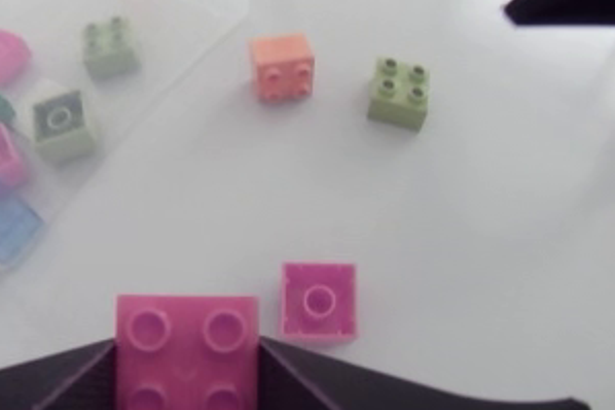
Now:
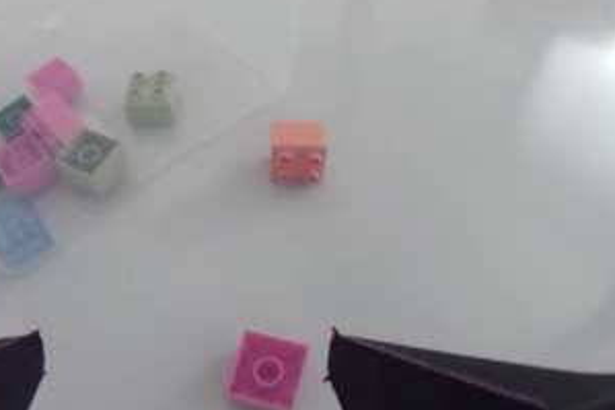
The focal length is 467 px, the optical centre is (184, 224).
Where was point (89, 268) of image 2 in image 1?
[88, 240]
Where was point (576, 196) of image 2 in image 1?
[561, 65]
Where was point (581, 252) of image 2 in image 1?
[579, 118]
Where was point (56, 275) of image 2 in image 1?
[54, 256]
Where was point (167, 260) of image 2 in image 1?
[171, 209]
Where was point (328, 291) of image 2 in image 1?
[349, 203]
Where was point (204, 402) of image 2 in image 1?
hidden
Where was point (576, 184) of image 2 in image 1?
[557, 53]
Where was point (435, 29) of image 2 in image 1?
out of view
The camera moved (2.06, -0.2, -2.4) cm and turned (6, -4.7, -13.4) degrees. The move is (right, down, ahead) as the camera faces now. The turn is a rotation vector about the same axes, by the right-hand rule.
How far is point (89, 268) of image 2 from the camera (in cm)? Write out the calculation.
In image 1: (88, 240)
Lens distortion: small
Without the rotation = (88, 240) rotated by (-6, 4.7, 13.4) degrees = (120, 270)
Disparity in x = 120 − 89 = 31 px
Pixels from centre = 120 − 184 = -64 px
Depth = (focal length × move right − pixels from centre × move ahead) ÷ disparity = (467 × 2.06 − (-64) × (-2.4)) ÷ 31 = (962.02 − 153.6) ÷ 31 = 808.42 ÷ 31 = 26.1 cm
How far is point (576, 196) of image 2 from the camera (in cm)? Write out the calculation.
In image 1: (561, 65)
Lens distortion: too large to triangulate
Depth ≈ 23.5 cm
